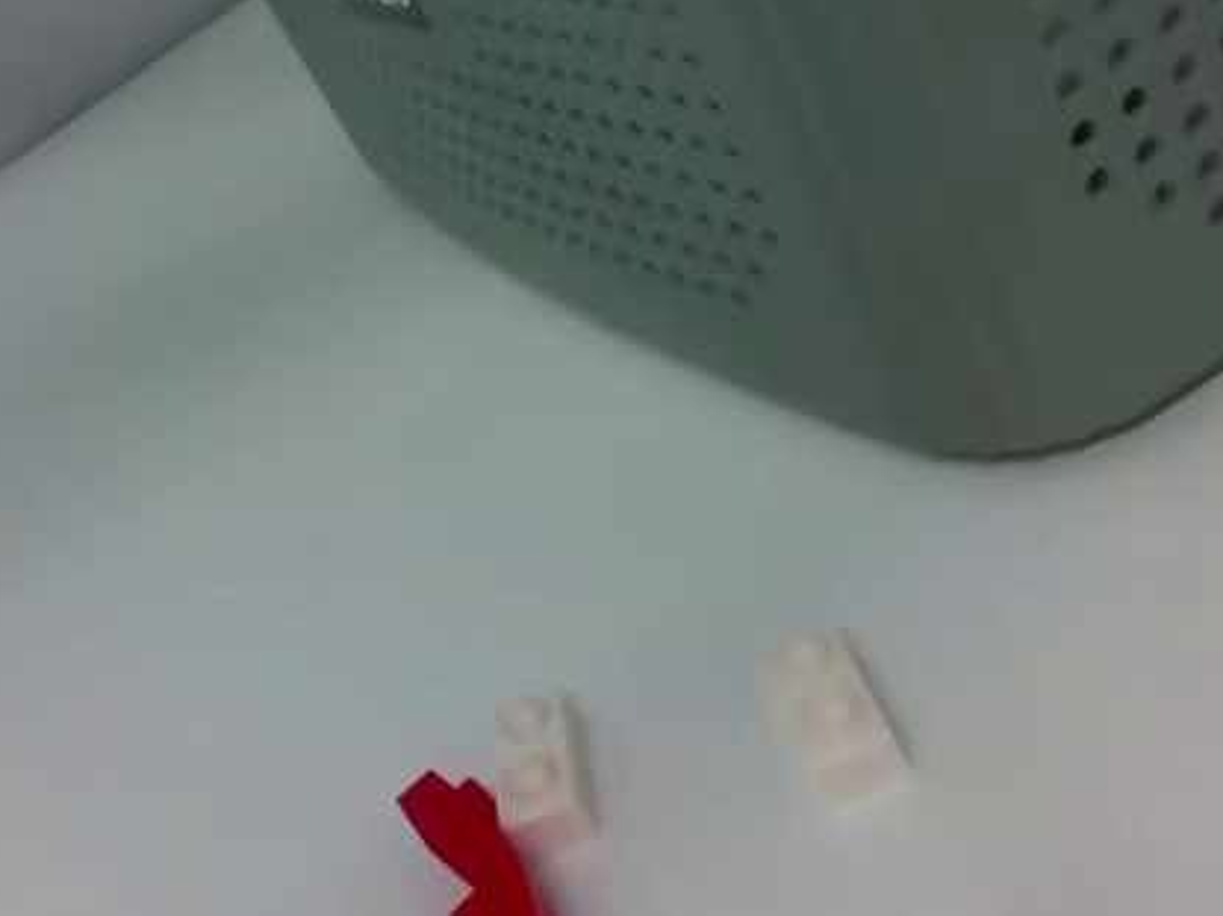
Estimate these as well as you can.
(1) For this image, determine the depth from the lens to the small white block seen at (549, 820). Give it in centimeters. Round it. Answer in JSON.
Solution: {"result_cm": 32}
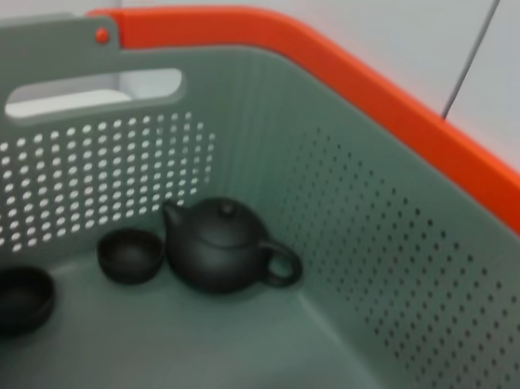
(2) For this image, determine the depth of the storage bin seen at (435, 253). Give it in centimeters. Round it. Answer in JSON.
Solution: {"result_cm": 32}
